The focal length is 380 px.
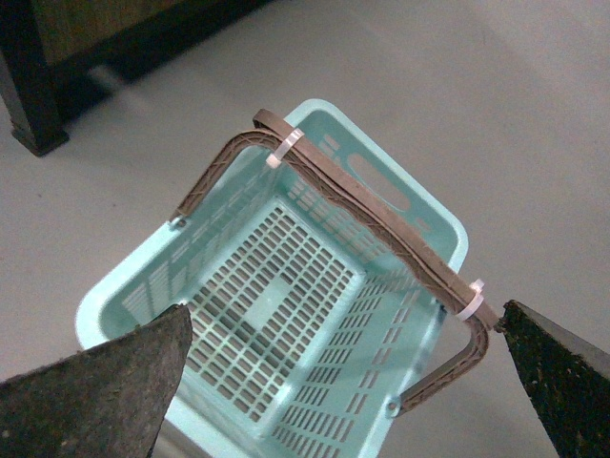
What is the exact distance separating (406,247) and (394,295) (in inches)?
9.93

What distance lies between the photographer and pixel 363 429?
1.118 feet

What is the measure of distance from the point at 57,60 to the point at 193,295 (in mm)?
341

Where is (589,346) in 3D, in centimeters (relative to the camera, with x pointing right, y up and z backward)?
(5.8, -2.3, -7.7)

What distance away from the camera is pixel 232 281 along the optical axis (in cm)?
53.5

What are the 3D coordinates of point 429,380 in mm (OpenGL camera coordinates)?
(111, -130, -337)

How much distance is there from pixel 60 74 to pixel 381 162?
430 millimetres

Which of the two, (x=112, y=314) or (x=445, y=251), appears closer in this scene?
(x=112, y=314)

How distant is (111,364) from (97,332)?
9.48 inches

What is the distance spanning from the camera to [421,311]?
42.9 cm

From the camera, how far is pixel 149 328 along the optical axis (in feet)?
0.280

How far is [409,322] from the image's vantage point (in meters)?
0.431

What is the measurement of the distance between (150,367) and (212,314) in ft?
1.464

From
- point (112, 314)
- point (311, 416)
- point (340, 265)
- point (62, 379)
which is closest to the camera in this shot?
point (62, 379)

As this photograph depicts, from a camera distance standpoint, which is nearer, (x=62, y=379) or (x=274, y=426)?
(x=62, y=379)

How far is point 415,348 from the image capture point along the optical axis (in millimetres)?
380

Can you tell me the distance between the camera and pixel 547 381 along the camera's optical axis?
83mm

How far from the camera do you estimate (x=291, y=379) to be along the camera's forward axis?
1.693ft

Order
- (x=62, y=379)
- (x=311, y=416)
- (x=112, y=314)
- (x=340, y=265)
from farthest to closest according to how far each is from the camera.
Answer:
(x=340, y=265) > (x=311, y=416) > (x=112, y=314) > (x=62, y=379)

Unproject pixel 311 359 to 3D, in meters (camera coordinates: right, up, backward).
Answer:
(0.009, -0.175, -0.535)

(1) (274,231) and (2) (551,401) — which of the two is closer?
(2) (551,401)

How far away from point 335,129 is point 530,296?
548 mm

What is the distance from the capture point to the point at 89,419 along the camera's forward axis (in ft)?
0.207
